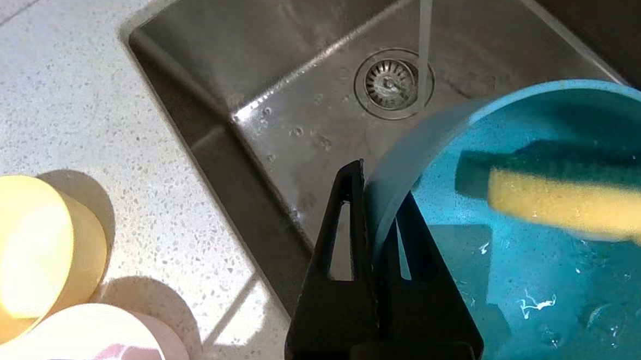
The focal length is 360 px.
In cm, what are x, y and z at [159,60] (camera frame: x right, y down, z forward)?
(-16.5, -12.3, 37.4)

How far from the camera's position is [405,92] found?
487 millimetres

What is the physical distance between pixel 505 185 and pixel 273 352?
0.186 m

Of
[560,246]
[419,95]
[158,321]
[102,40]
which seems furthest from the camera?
[419,95]

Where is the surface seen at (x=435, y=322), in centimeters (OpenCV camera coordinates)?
(2.4, 3.0, 7.2)

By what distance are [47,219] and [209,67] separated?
0.755 feet

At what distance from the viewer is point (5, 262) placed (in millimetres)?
287

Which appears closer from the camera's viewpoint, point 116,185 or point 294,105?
point 116,185

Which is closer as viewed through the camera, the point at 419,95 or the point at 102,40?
the point at 102,40

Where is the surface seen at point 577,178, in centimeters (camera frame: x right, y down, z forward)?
(9.5, 0.0, 12.7)

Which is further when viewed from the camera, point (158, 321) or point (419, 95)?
point (419, 95)

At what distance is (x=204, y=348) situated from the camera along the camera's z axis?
0.805ft

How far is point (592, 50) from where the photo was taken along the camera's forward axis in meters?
0.446

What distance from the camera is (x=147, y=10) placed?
342mm

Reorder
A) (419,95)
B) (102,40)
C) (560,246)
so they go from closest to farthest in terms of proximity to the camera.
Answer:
(560,246) → (102,40) → (419,95)

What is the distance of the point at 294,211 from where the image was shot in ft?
1.511

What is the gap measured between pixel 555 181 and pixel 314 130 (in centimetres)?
37.7

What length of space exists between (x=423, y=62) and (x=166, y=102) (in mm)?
345

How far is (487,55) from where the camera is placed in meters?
0.490

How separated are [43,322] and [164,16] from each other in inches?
11.10

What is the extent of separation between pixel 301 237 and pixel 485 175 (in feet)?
1.053

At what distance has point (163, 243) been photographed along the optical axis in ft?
0.892

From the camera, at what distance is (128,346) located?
244mm
